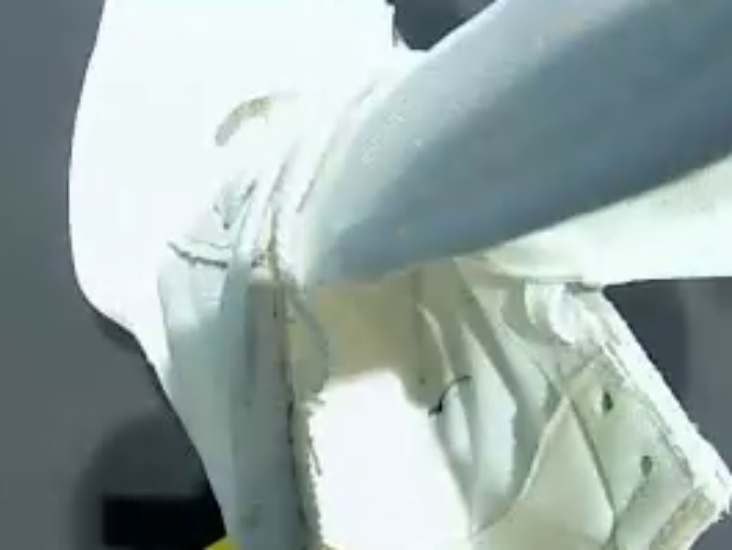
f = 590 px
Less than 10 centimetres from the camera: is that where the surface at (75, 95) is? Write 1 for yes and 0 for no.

0

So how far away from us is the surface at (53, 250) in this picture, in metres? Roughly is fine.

Roughly 0.18 metres

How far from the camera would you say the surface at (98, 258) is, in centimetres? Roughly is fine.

Roughly 18 centimetres

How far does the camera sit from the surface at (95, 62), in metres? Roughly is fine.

Roughly 0.19 metres

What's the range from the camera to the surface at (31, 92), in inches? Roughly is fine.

Roughly 8 inches

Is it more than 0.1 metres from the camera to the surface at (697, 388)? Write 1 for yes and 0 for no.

1

